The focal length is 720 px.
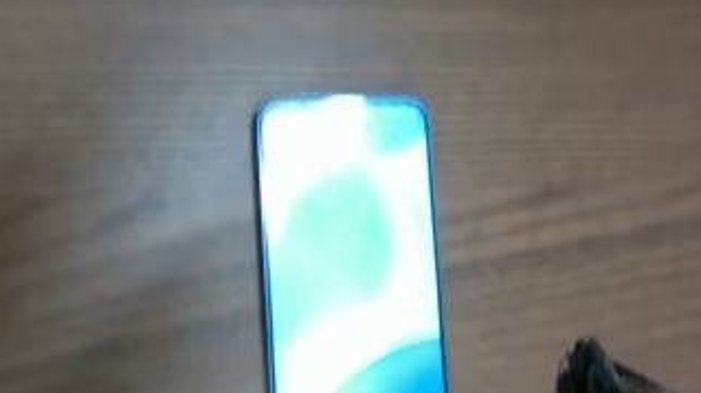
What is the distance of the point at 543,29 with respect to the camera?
349mm

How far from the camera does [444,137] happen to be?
331 millimetres

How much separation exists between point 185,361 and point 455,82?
0.561 feet

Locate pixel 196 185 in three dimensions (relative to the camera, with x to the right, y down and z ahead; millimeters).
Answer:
(-65, -5, 295)

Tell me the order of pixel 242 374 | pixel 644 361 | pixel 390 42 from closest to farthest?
pixel 242 374 → pixel 390 42 → pixel 644 361

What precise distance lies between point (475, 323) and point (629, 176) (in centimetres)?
10.3

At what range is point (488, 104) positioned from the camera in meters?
0.339

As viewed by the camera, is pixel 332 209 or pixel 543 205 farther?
pixel 543 205

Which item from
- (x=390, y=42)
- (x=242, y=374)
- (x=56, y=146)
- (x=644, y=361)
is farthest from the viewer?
(x=644, y=361)

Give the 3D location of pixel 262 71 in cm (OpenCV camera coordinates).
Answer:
(-3.8, -5.4, 30.6)

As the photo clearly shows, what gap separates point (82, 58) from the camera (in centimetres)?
28.2

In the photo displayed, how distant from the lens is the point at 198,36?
11.72 inches

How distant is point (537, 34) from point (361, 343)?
16.5cm

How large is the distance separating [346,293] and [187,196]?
7.7 centimetres

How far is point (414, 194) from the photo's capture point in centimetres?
31.5

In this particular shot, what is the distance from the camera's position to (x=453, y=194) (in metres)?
0.331

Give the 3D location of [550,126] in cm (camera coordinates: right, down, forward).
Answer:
(9.0, -3.3, 34.8)

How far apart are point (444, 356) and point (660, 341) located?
0.359 ft

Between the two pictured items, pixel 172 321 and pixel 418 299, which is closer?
pixel 172 321

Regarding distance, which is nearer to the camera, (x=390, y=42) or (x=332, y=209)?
(x=332, y=209)

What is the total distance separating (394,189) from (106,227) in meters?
0.122

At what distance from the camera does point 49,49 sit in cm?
27.8

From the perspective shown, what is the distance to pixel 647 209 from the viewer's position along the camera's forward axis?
1.186 feet
